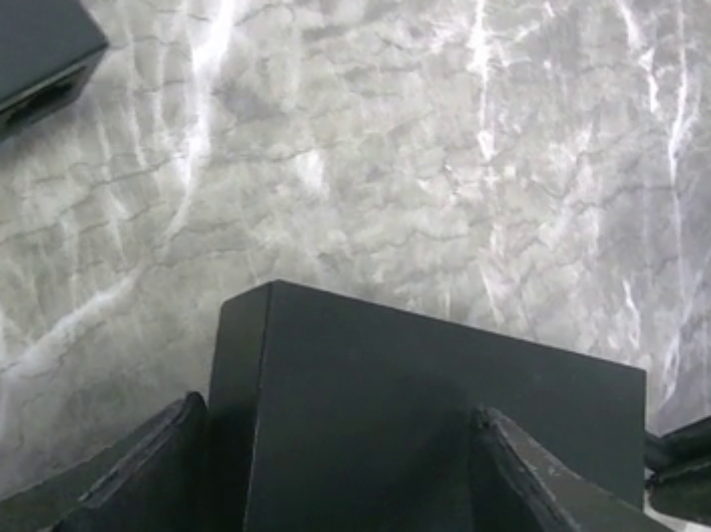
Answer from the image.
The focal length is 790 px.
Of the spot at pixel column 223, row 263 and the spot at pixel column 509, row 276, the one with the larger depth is the spot at pixel column 509, row 276.
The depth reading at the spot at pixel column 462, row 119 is 206 mm.
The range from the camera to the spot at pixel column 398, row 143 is 193 mm.
